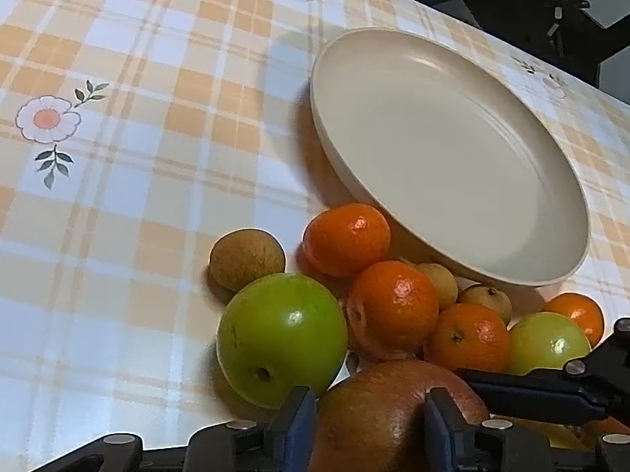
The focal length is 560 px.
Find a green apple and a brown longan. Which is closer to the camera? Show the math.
Green apple: at (281, 338), depth ≈ 17.5 cm
Brown longan: at (248, 259), depth ≈ 20.6 cm
Depths: 17.5 < 20.6
Closer to the camera: green apple
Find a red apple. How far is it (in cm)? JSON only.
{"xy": [379, 435], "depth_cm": 15.1}
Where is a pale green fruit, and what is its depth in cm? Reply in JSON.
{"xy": [547, 346], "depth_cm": 23.8}
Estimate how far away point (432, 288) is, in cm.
23.2
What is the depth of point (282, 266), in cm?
21.6
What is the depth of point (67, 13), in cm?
25.4
